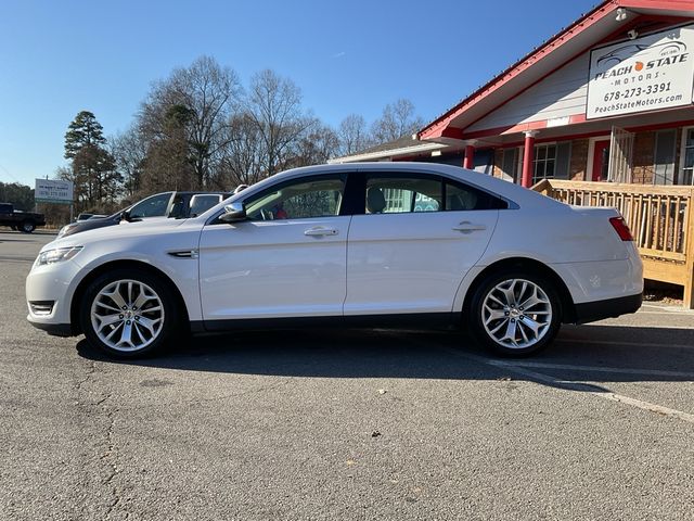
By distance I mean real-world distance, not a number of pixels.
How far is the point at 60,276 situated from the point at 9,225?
1310 inches

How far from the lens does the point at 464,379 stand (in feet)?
14.1

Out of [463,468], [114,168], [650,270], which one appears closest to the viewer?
[463,468]

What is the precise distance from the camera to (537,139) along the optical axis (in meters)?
13.6

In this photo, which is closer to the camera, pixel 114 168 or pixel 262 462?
pixel 262 462

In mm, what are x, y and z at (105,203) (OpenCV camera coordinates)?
(-26272, -6199, 60906)

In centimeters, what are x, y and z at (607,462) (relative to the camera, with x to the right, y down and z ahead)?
(136, 105, 291)

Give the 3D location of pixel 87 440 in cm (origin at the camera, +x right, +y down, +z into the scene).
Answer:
(-146, 101, 315)

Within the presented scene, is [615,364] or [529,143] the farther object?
[529,143]

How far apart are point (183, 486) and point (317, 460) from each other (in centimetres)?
68

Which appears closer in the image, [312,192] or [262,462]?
[262,462]

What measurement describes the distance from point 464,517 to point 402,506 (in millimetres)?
272

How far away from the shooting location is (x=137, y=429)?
3.32m

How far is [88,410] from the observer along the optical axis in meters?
3.58

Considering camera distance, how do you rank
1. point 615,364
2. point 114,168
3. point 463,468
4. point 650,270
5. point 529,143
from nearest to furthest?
point 463,468
point 615,364
point 650,270
point 529,143
point 114,168

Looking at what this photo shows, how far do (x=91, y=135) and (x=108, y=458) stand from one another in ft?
228

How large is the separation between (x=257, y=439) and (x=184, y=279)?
1873 millimetres

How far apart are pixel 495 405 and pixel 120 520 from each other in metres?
2.37

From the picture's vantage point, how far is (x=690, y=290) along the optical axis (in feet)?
24.0

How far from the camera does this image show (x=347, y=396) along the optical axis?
3895 millimetres

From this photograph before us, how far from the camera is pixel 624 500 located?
2.54m

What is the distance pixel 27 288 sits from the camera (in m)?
4.80

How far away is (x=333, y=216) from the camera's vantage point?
4.75 meters
